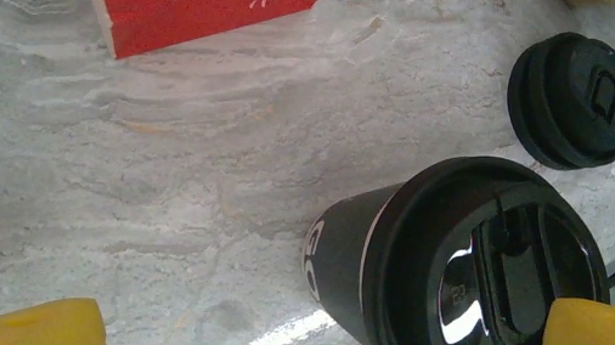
Question: From the fingertips, how far forward (along the gripper axis) is the dark cup at column 441, row 267?
A. 2 cm B. 4 cm C. 1 cm D. 6 cm
Answer: B

Question: From the fingertips, how far forward (along the gripper axis) is the black lid at column 574, row 102?
A. 46 cm B. 30 cm C. 20 cm D. 13 cm
Answer: C

Question: The dark cup at column 441, row 267 sideways from the fingers: how far?
A. 3 cm right B. 3 cm left
Answer: A

Question: Determine whether the black lid at column 574, row 102 is positioned to the right of the gripper in the frame.
A. No B. Yes
Answer: B

